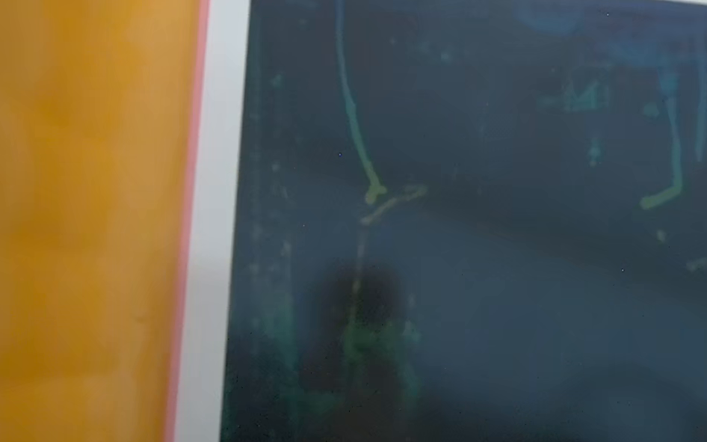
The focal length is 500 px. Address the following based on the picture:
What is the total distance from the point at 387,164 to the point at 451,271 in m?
0.026

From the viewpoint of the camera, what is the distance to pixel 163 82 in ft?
0.371

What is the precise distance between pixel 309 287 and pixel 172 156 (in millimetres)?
39

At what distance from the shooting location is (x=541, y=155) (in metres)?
0.109

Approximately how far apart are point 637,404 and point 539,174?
2.05 inches

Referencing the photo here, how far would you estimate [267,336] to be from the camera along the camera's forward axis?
0.107 meters

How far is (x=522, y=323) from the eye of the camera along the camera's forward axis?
0.106m

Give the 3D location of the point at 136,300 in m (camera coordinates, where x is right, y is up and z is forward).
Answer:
(-0.044, -0.015, 0.108)

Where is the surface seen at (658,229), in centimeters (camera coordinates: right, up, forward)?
(7.0, -0.2, 10.7)

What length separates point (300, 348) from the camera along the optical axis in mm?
107

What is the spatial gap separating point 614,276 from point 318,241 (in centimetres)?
6.6

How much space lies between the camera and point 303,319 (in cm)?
10.8

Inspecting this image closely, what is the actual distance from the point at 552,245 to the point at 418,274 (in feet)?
0.100

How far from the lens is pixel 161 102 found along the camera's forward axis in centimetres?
11.3

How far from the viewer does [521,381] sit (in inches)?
4.13

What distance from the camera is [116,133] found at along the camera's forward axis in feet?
0.367

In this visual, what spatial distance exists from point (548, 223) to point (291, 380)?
6.4 cm

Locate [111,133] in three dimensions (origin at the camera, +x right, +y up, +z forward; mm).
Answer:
(-49, 17, 112)
